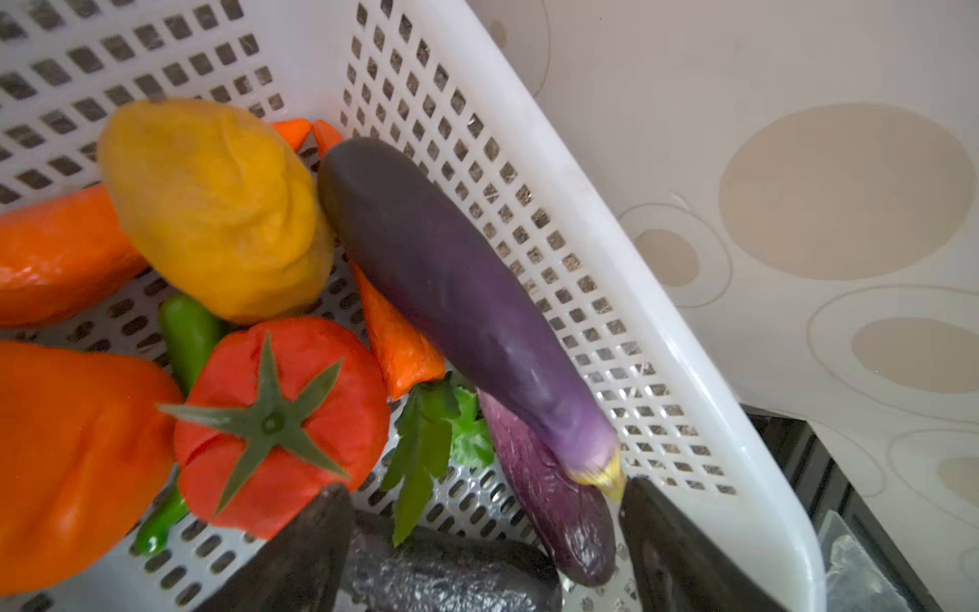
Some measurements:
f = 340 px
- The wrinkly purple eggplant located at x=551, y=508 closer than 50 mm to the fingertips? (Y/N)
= N
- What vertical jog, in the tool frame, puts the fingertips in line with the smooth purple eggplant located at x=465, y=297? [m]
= up by 0.030
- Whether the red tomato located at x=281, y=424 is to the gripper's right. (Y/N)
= N
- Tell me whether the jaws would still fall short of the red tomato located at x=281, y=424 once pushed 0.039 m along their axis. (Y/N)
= N
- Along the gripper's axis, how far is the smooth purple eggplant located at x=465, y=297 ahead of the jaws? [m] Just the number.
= 0.059
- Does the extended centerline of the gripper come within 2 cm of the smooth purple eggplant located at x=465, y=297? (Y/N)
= N
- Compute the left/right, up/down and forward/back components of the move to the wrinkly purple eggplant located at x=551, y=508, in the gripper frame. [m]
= right by 0.033, down by 0.074, forward by 0.046
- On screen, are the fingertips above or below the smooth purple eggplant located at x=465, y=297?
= below
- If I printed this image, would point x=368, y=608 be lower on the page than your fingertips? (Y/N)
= Y
